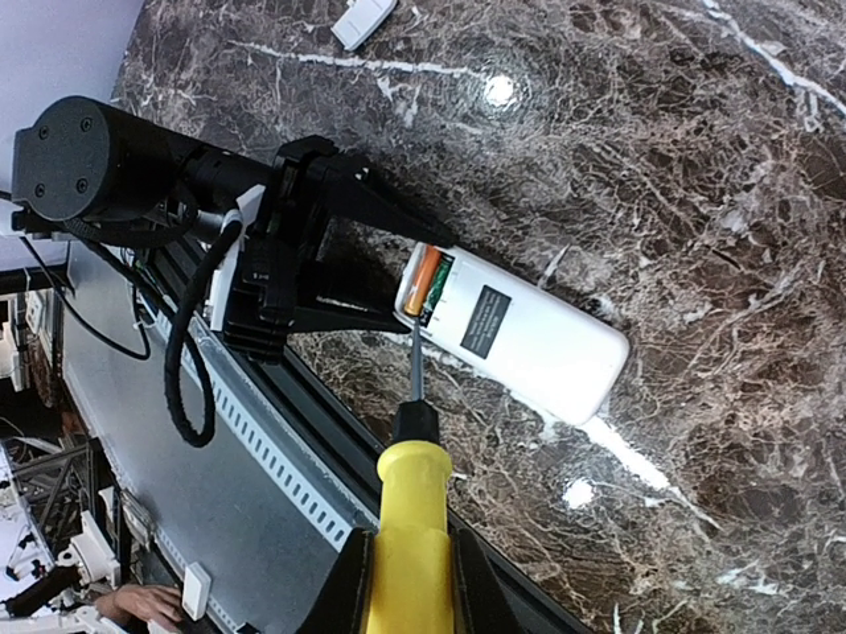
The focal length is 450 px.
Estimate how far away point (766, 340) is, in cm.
17.6
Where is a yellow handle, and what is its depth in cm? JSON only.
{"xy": [413, 573], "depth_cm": 7.5}
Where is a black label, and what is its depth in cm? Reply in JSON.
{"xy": [492, 307], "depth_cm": 23.4}
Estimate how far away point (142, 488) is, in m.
0.57
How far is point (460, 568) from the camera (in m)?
0.07
